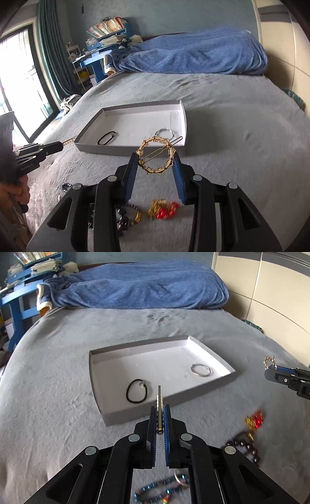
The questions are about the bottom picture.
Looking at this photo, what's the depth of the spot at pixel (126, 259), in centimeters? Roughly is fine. 116 cm.
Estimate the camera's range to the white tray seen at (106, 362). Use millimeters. Looks like 334 mm.
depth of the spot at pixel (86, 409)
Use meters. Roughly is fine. Roughly 0.23 m.
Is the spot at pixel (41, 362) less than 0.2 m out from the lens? No.
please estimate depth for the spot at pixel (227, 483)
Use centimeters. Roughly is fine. Somewhere near 4 cm.
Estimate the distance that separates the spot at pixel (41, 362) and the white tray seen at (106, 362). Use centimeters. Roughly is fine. Looks like 21 cm.
